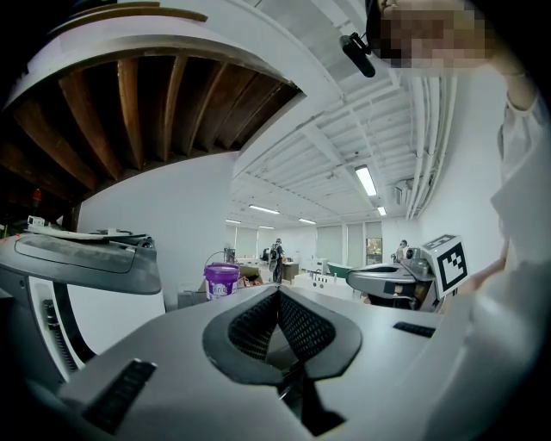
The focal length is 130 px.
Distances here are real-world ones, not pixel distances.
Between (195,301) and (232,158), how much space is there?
189.7 centimetres

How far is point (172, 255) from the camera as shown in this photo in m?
1.24

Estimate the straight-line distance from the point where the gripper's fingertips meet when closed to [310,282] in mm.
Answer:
3682

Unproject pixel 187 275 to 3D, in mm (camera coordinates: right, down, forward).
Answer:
(-1079, 657, 1347)

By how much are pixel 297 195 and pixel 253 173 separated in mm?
1566

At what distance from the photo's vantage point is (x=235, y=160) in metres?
1.86

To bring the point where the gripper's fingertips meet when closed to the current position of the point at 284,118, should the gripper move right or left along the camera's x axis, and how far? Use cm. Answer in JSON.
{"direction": "right", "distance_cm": 8.6}

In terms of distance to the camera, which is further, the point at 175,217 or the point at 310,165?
the point at 310,165

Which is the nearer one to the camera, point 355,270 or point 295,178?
point 355,270

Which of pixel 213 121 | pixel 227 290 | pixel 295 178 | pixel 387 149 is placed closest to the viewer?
pixel 227 290

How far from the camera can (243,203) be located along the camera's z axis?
4496 mm

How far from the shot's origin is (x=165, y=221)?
1.19 meters

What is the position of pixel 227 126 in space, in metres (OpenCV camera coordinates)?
(-0.543, -1.091, 1.236)

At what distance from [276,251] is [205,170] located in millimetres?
3612

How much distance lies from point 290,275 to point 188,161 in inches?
181.82

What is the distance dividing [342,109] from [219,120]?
113.9 centimetres

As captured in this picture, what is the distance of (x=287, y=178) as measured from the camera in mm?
2849

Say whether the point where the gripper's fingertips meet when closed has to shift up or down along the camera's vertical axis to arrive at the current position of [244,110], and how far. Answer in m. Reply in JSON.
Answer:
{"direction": "up", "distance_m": 1.171}

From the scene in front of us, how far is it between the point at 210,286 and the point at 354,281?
550mm

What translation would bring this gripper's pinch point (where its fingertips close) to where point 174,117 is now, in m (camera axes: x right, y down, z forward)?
(-0.855, -0.929, 0.634)

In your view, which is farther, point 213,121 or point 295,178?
point 295,178

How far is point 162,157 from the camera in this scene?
1.03m

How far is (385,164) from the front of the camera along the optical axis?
184.4 cm

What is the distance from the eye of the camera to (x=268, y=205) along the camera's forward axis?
457.7 centimetres

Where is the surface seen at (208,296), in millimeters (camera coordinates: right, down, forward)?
(-297, 335, 495)

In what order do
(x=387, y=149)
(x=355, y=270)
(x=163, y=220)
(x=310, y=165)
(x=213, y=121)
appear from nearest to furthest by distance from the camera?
(x=355, y=270), (x=213, y=121), (x=163, y=220), (x=387, y=149), (x=310, y=165)

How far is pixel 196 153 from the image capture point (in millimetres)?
1369
